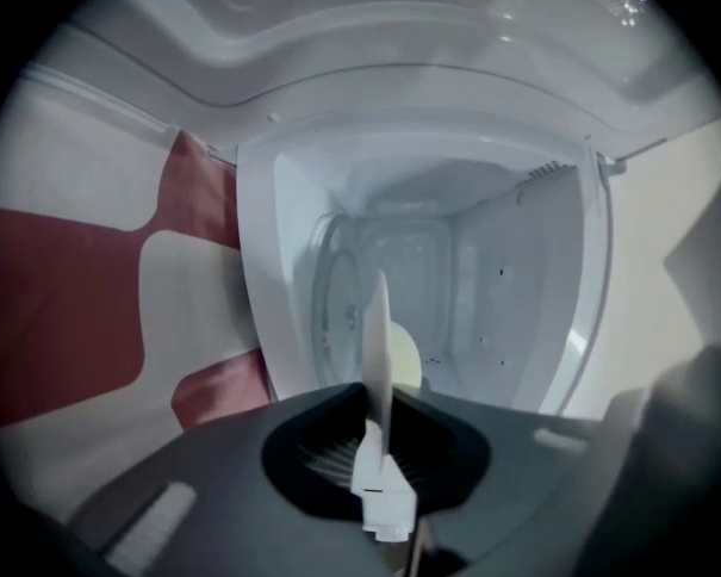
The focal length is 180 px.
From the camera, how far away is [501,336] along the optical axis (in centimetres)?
18.5

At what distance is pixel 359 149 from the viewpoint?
3.37 inches

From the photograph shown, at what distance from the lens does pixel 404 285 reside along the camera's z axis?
34.6cm

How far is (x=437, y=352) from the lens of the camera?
359 mm

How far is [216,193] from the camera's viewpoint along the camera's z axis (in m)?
0.089

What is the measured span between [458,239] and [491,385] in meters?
0.241

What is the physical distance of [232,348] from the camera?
0.102 m

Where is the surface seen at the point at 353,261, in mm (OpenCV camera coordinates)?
(-11, -40, 263)

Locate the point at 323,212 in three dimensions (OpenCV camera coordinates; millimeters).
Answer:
(-31, -64, 144)

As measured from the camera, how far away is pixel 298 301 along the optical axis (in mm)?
109

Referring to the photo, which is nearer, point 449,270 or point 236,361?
point 236,361

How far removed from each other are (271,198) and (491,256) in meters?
0.250

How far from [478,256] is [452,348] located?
0.195m

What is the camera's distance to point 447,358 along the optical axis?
341 mm

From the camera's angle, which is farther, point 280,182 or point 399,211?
point 399,211

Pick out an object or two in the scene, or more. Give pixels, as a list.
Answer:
- dish [377,334]

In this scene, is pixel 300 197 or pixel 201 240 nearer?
pixel 201 240

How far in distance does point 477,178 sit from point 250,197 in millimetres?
174
